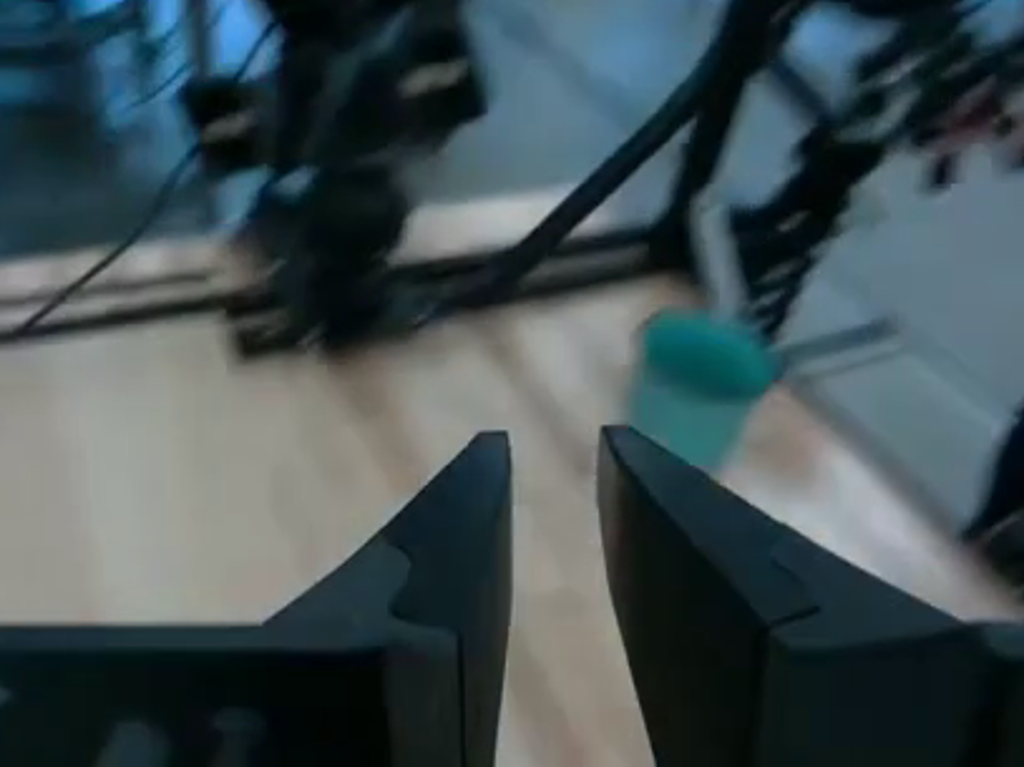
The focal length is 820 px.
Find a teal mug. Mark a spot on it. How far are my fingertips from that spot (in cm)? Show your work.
Where the fingertips would meet: at (552, 465), depth ~ 11.0 cm
Teal mug: at (710, 368), depth ~ 67.7 cm
Ahead = object depth - fingertip depth = 67.7 - 11.0 = 56.7 cm
Right of the fingertips ~ 18.5 cm
Down from the fingertips ~ 1.9 cm
Total distance = sqrt(ahead**2 + right**2 + down**2) = sqrt(56.7**2 + 18.5**2 + 1.9**2) = 59.7 cm
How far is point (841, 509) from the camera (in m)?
0.659
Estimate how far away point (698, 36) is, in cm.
397.9
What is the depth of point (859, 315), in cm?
232.6
